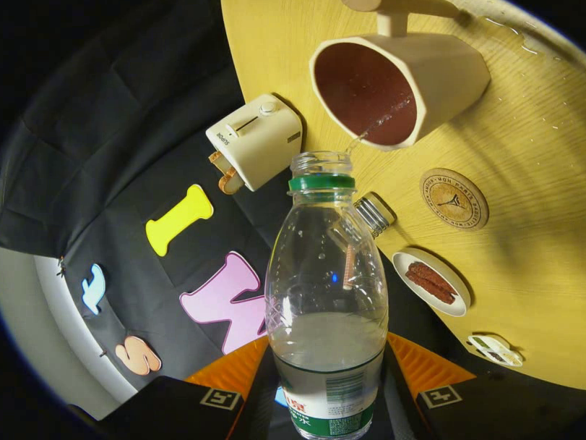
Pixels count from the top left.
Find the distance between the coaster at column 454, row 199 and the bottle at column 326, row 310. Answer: 25.7 cm
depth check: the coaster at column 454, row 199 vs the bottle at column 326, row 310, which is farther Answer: Probably the coaster.
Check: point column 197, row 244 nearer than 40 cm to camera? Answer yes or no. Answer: No.
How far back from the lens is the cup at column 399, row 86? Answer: 14.4 cm.
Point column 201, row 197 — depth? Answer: Estimated at 80.0 cm.
